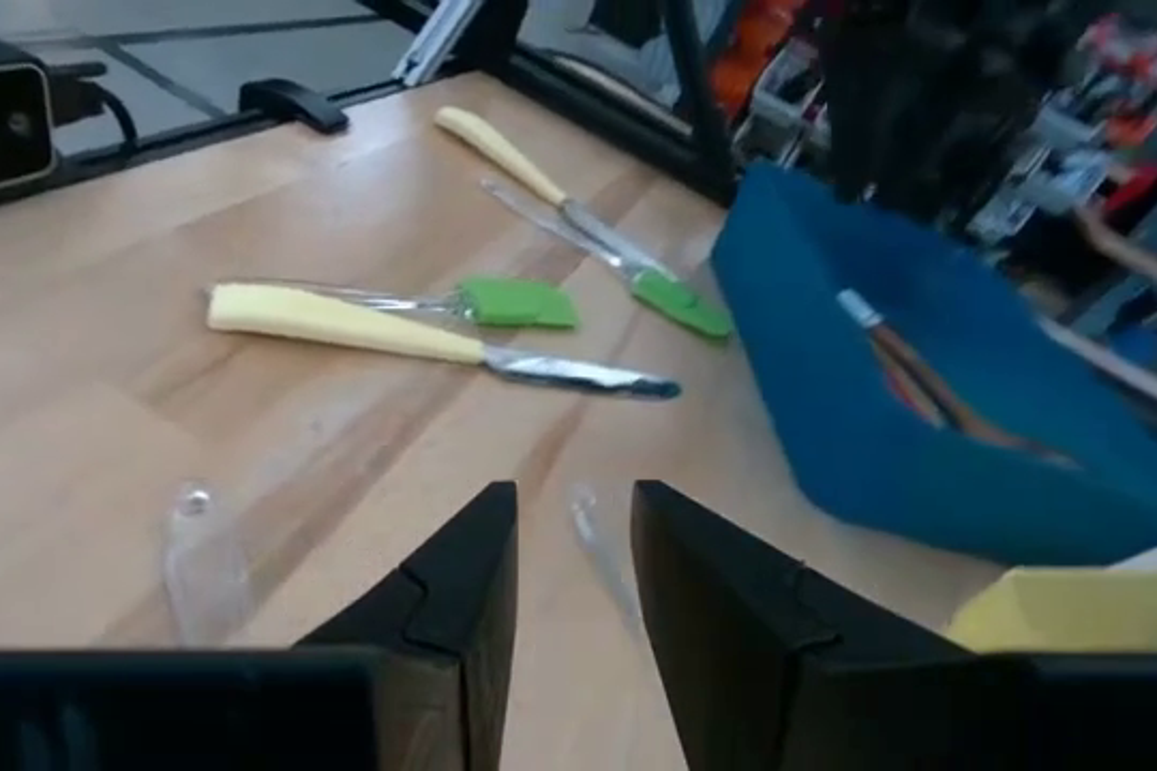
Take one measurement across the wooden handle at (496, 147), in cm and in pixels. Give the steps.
Actual size ≈ 10.9 cm
Edges: (442, 109), (566, 197)
Size in pixels = √((566 - 442)² + (197 - 109)²) = 152 px
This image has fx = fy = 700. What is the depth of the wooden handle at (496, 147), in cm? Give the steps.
Depth = focal length · actual size / size in pixels = 700 · 10.9 / 152 = 50.2 cm
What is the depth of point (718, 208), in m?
0.581
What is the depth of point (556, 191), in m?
0.461
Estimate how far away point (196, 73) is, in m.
2.256
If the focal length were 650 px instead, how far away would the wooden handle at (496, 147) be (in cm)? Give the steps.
Depth = focal length · actual size / size in pixels = 650 · 10.9 / 152 = 46.6 cm
